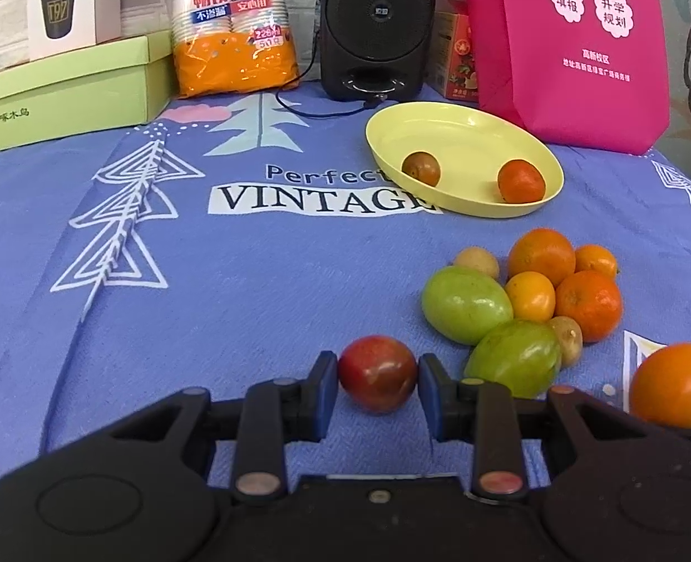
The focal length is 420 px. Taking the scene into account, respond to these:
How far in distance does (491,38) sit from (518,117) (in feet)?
0.316

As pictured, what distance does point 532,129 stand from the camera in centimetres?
39.3

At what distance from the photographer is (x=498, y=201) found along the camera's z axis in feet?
1.042

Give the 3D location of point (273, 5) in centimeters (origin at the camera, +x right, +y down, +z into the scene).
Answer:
(-9.1, -32.1, 40.5)

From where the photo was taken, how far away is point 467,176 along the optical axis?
34.1cm

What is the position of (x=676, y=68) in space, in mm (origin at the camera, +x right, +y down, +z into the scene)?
(699, -448, 580)

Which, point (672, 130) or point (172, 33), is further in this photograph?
point (672, 130)

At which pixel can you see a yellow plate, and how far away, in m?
(452, 128), 0.411 m

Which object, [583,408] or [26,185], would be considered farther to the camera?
[26,185]

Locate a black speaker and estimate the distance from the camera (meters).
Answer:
(376, 6), 0.380 meters

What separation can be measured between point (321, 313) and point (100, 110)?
0.345 metres

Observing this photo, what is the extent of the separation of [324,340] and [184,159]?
0.757 feet

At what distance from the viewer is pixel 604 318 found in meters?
0.191

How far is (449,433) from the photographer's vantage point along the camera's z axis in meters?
0.103

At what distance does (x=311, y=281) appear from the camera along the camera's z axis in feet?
0.787

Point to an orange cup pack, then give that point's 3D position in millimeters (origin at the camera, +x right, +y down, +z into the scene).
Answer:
[231, 6], at (-138, -312, 389)

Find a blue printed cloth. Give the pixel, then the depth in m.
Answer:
[228,284], 0.231 m

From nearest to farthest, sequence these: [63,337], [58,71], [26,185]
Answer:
[63,337]
[26,185]
[58,71]

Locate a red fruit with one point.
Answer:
[376,380]

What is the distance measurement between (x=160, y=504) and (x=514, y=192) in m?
0.311

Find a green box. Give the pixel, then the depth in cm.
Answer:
(56, 97), 33.4 cm

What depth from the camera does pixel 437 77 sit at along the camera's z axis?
492mm

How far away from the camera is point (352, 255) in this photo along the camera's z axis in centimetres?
26.0
